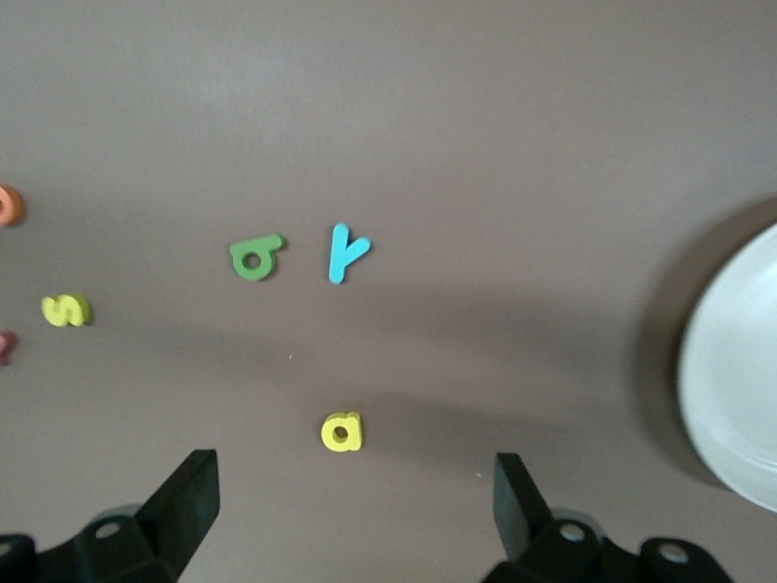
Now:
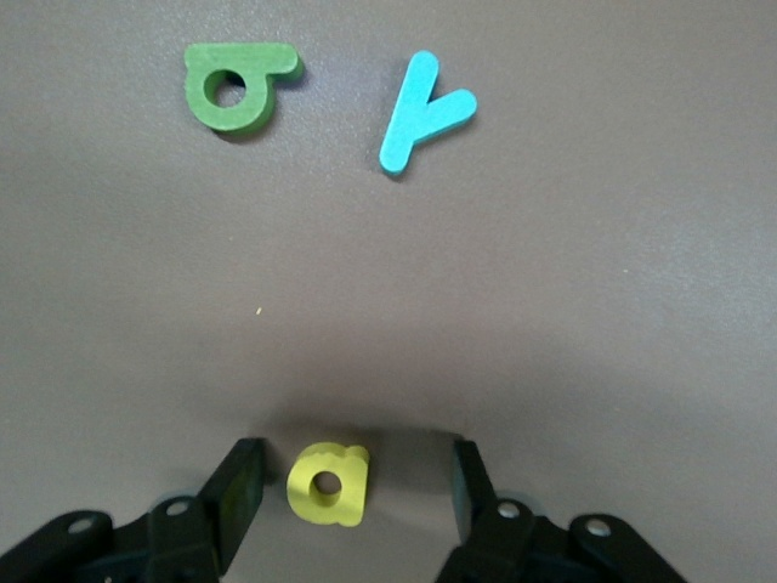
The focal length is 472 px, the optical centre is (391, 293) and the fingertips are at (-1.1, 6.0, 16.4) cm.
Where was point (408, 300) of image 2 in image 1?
[358, 338]
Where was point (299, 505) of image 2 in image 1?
[329, 444]
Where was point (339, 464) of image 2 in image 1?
[344, 422]
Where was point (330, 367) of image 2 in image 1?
[330, 376]
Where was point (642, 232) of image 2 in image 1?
[464, 274]
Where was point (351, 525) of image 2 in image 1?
[356, 449]
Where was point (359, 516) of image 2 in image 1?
[359, 445]
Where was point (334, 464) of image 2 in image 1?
[342, 422]
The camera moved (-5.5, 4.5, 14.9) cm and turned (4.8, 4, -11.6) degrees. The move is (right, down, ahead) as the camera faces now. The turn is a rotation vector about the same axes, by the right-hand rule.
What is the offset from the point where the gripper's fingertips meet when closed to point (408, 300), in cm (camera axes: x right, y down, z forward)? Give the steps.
Same point in image 1: (358, 338)
Lens distortion: small
Corrected for the turn = (358, 338) rotated by (-4.8, -4, 11.6) degrees = (312, 367)
Shift in x = 312 − 408 = -96 px
Pixels from centre = 312 − 391 = -79 px
Depth = (focal length × move right − pixels from centre × move ahead) ÷ shift = (472 × (-5.5) − (-79) × 14.9) ÷ (-96) = (-2596 − (-1177.1)) ÷ (-96) = -1418.9 ÷ (-96) = 14.8 cm
Right of the camera = (x − centre x) × depth ÷ focal length = (408 − 391) × 14.8 ÷ 472 = 0.5 cm
Down from the camera = (y − centre y) × depth ÷ focal length = (300 − 293) × 14.8 ÷ 472 = 0.2 cm
Offset = (right, down, depth) − fingertips = (0.5, 0.2, 14.8) − (-1.1, 6.0, 16.4) = (1.6, -5.8, -1.6) cm
Would closing now pinch that exact spot? no
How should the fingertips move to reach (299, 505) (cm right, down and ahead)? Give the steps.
Same point in image 1: (329, 444)
Lens distortion: small
Corrected for the turn = (329, 444) rotated by (-4.8, -4, 11.6) degrees = (258, 471)
Shift in x = 258 − 299 = -41 px
Pixels from centre = 258 − 391 = -133 px
Depth = (focal length × move right − pixels from centre × move ahead) ÷ shift = (472 × (-5.5) − (-133) × 14.9) ÷ (-41) = (-2596 − (-1981.7)) ÷ (-41) = -614.3 ÷ (-41) = 15.0 cm
Right of the camera = (x − centre x) × depth ÷ focal length = (299 − 391) × 15.0 ÷ 472 = -2.9 cm
Down from the camera = (y − centre y) × depth ÷ focal length = (505 − 293) × 15.0 ÷ 472 = 6.7 cm
Offset = (right, down, depth) − fingertips = (-2.9, 6.7, 15.0) − (-1.1, 6.0, 16.4) = (-1.8, 0.7, -1.4) cm
Would closing now pinch that exact spot? yes
